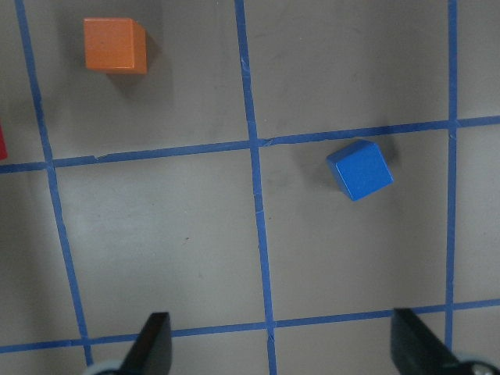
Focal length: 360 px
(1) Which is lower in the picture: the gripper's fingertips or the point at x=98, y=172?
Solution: The gripper's fingertips.
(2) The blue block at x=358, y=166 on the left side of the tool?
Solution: No.
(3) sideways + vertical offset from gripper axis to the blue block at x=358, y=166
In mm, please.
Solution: 100 millimetres to the right and 55 millimetres up.
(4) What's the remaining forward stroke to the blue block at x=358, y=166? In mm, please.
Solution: 234 millimetres.
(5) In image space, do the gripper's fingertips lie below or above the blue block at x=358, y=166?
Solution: Below.
